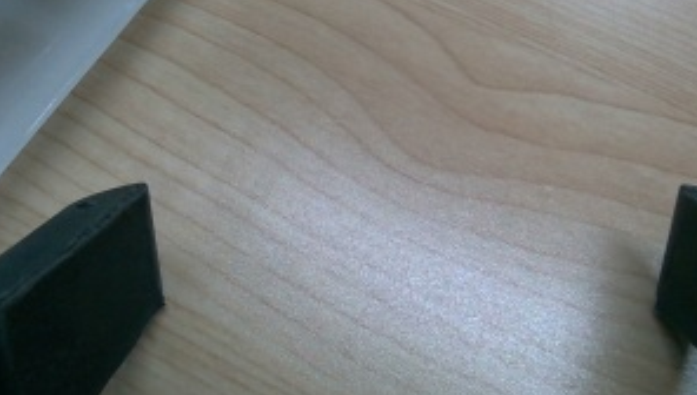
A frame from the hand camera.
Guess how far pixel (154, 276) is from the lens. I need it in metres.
That's 0.094 metres.

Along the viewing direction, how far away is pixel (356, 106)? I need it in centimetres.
That's 14.2 centimetres.

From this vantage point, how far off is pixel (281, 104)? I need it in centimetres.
Its depth is about 14.3 centimetres.

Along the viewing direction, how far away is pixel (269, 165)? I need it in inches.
The depth is 5.4 inches.

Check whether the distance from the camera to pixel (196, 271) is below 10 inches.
Yes

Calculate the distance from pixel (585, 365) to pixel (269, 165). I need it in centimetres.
About 9.1 centimetres.

